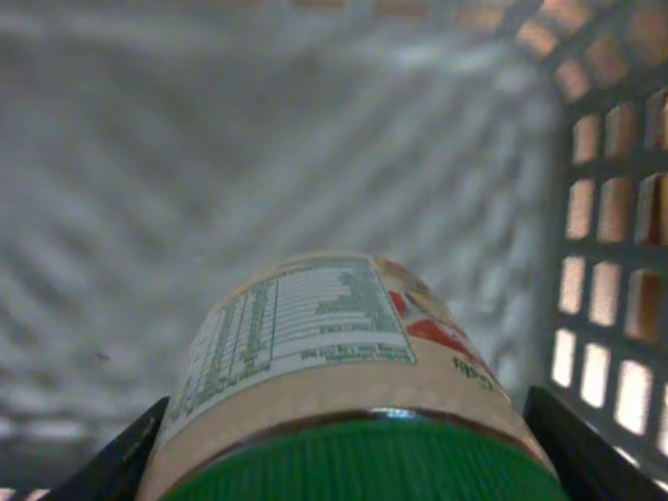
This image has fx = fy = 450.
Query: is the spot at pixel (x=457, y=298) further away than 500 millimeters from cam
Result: No
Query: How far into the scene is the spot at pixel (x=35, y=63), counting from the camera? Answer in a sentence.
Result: The camera depth at the spot at pixel (x=35, y=63) is 218 millimeters.
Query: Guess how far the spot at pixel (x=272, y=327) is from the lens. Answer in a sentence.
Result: The distance between the lens and the spot at pixel (x=272, y=327) is 79 millimeters.
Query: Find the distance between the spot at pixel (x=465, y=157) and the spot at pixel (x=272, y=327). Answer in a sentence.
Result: The distance from the spot at pixel (x=465, y=157) to the spot at pixel (x=272, y=327) is 174 millimeters.
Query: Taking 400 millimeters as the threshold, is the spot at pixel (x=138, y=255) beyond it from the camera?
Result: No
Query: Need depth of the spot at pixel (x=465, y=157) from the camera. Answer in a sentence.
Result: Measured from the camera, the spot at pixel (x=465, y=157) is 223 millimeters away.
